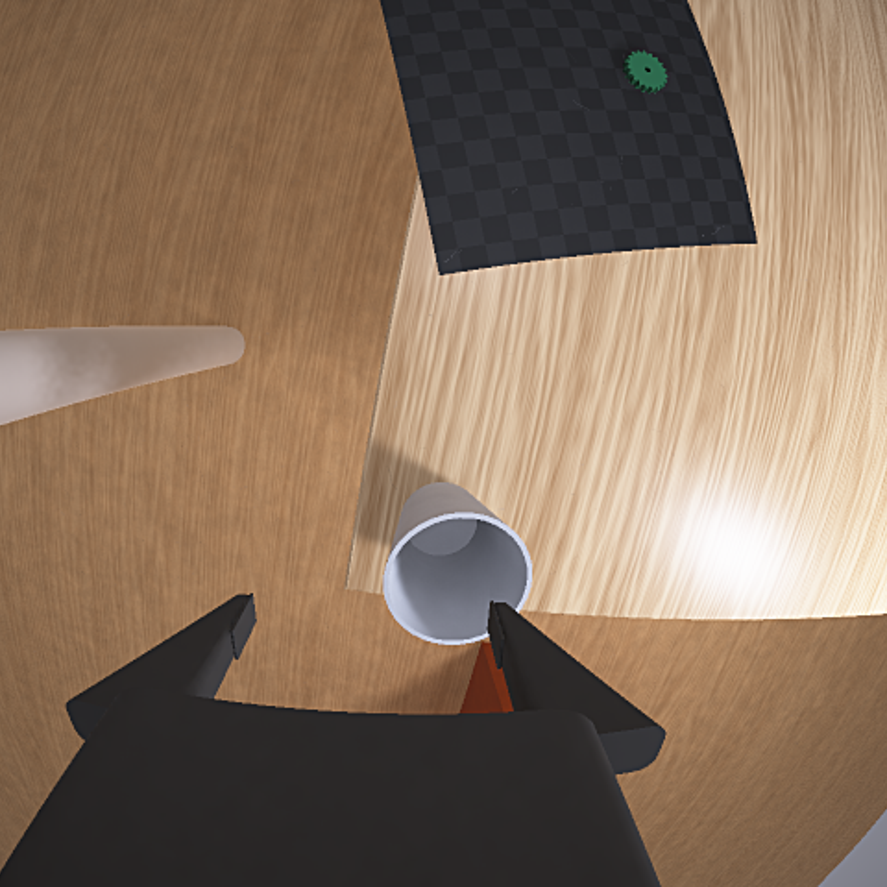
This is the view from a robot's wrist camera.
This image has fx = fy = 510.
How far does the arm still need to advance before the fingertips are even with the cup seen at (453, 566)? Answer in a sentence.
It's 19.7 cm.
Robot self-check: advance 55 cm in gripper direction; still short of the spot at pixel (692, 329)?
Nope.
Tell me how far the end effector's fingertips are from the gear seen at (645, 72). Tell me briefly.
42.6 cm.
Are my finger tips less than 23 cm off from the spot at pixel (503, 191)?
Nope.
Does the cup seen at (453, 566) lie left or right of the jaws? Tell me briefly.
Right, I think.
Exercise: find the lateral displacement from the fingertips to the spot at pixel (692, 329). Tell me briefly.
23.7 cm right, roughly.
If I wanted my jaws lined up with the spot at pixel (762, 254), how far would I slide sideways? Tell me briefly.
31.5 cm right, more or less.
What's the camera depth reading for the spot at pixel (762, 254)? Tell me briefly.
About 34.6 cm from the camera.
